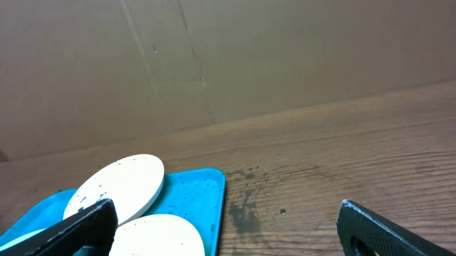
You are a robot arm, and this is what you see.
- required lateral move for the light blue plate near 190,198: left
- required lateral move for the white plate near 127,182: left
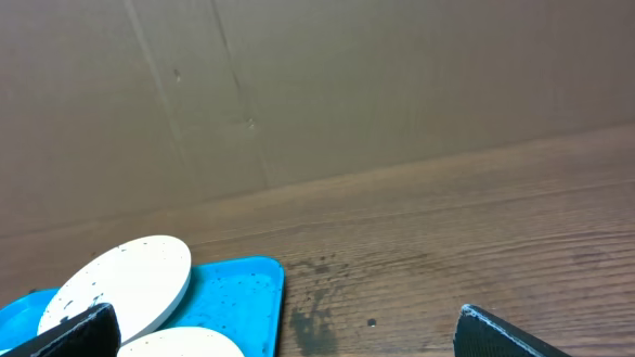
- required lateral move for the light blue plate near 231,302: left
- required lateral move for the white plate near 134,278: left
